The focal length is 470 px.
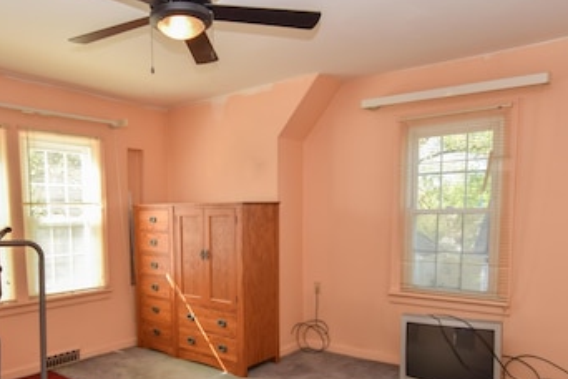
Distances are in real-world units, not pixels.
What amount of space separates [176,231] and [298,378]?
1700mm

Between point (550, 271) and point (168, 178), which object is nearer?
point (550, 271)

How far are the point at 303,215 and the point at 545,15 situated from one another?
238 centimetres

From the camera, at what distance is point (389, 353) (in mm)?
4279

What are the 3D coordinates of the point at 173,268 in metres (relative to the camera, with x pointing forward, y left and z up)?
(4.29, 1.07, -0.76)

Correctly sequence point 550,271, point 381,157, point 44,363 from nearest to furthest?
1. point 44,363
2. point 550,271
3. point 381,157

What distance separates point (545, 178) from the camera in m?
3.76

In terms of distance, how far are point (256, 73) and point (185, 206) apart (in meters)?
1.30

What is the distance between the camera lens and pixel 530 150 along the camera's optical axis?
3813mm

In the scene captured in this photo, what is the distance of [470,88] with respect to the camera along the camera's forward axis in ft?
12.8

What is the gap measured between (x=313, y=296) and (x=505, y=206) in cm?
184

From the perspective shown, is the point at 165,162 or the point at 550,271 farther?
the point at 165,162

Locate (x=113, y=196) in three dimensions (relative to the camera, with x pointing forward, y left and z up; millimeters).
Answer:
(4522, 1727, -75)

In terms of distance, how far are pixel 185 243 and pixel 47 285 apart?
4.28 feet

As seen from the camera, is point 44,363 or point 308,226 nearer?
point 44,363

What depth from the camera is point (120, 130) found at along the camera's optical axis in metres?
4.65

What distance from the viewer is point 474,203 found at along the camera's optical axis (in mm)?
3979

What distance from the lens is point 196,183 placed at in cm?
492

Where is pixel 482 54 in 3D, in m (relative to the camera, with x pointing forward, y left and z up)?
(4.01, -1.45, 0.99)

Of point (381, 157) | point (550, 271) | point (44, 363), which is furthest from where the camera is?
point (381, 157)

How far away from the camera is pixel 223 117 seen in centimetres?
477

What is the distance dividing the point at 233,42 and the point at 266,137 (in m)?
1.25

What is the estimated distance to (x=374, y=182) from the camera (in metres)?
4.42
